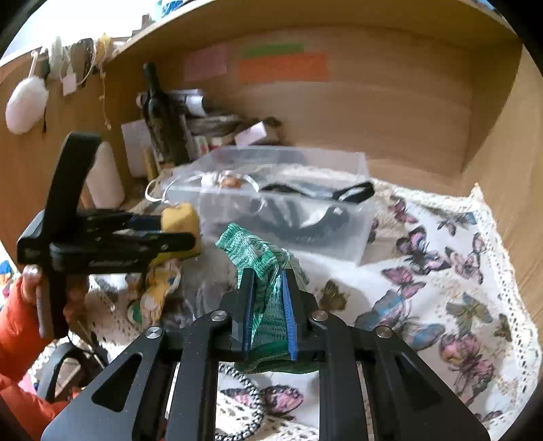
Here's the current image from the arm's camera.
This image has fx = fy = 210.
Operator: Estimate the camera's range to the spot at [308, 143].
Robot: Its depth is about 17.1 in.
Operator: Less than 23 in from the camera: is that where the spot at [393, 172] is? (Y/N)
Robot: Y
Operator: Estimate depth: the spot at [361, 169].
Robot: Estimated at 10.4 in.
